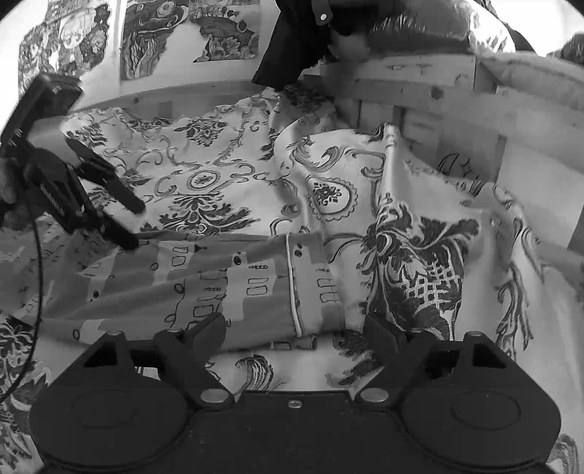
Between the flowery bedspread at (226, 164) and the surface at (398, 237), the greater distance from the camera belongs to the flowery bedspread at (226, 164).
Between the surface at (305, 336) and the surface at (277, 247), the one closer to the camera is the surface at (305, 336).
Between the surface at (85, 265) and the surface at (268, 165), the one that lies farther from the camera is the surface at (268, 165).
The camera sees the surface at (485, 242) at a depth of 15 cm.
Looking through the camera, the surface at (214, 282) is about 22 cm away.
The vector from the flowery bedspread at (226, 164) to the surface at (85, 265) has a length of 34 cm.
